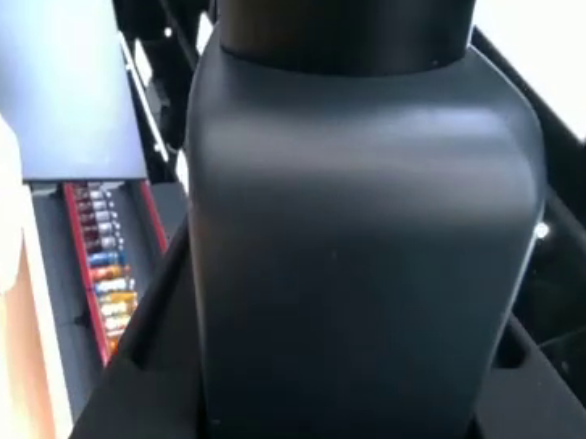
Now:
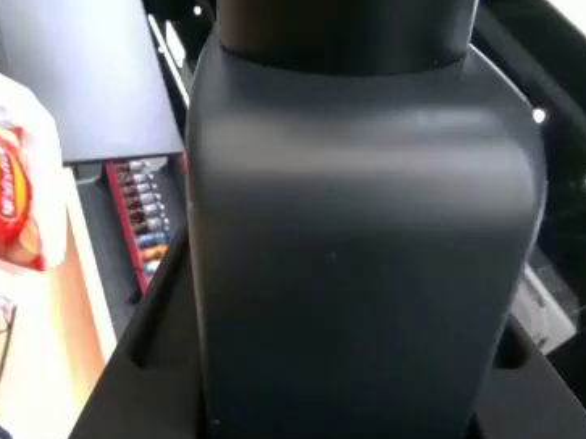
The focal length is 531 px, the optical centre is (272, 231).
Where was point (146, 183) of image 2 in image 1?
[102, 200]
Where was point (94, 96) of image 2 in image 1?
[59, 114]
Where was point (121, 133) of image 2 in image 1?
[86, 153]
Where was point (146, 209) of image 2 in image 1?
[100, 227]
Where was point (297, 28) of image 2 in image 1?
on the gripper
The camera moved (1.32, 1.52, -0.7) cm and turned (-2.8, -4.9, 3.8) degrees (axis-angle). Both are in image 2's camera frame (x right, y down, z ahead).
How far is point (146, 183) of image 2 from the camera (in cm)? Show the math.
Same point in image 1: (102, 200)
Lens distortion: small
Corrected for the turn = (102, 200) rotated by (2.8, 4.9, -3.8) degrees = (148, 185)
Parallax in x = 148 - 146 = 2 px, too small to triangulate
Estimated depth ≈ 292.6 cm
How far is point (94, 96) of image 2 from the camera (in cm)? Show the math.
Same point in image 1: (59, 114)
Lens distortion: small
Corrected for the turn = (59, 114) rotated by (2.8, 4.9, -3.8) degrees = (100, 103)
Parallax in y = 103 - 96 = 7 px, too small to triangulate
Estimated depth ≈ 92.8 cm
